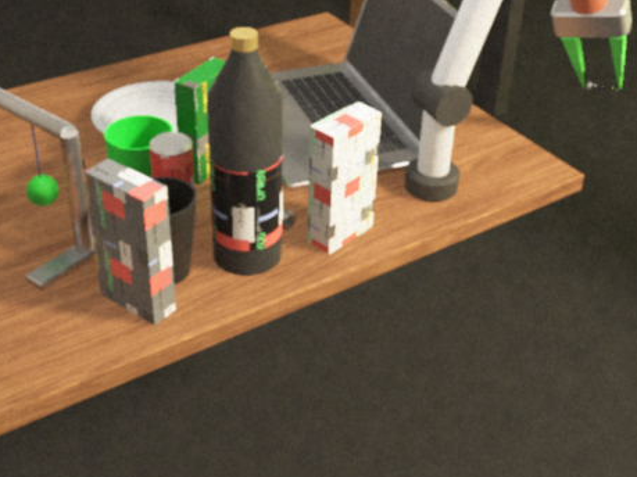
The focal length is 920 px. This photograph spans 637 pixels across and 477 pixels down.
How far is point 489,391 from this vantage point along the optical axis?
2.020 m

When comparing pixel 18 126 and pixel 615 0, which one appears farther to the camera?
pixel 18 126

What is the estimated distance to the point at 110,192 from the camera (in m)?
0.998

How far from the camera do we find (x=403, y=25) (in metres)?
1.437

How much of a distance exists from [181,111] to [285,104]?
26.8cm

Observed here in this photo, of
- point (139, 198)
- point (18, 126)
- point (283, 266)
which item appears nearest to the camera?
point (139, 198)

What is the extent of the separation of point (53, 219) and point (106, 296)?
0.185m

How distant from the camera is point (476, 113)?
59.02 inches

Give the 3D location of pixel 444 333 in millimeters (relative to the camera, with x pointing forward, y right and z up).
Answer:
(2160, 295, -221)

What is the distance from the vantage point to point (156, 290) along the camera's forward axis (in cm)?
105.3

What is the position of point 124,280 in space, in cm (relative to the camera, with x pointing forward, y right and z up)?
(107.0, -22.5, -4.9)

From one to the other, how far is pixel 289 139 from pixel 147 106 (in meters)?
0.255

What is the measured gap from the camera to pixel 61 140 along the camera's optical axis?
106.1 centimetres

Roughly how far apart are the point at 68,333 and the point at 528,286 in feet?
4.854

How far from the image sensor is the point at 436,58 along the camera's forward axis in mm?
1352

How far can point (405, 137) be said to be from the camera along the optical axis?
4.615ft
